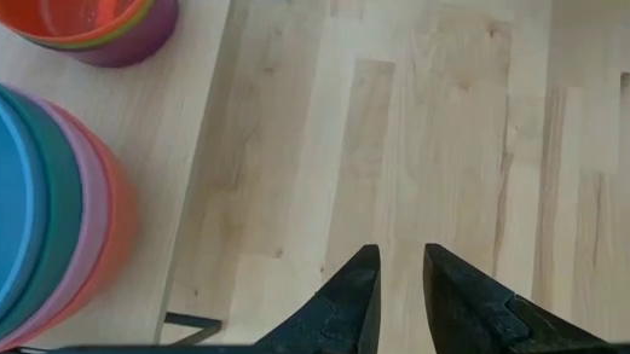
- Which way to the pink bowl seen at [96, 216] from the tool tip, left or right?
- left
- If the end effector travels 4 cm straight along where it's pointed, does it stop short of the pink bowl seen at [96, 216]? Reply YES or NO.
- YES
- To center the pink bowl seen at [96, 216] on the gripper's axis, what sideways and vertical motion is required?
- left by 15.9 cm and down by 2.8 cm
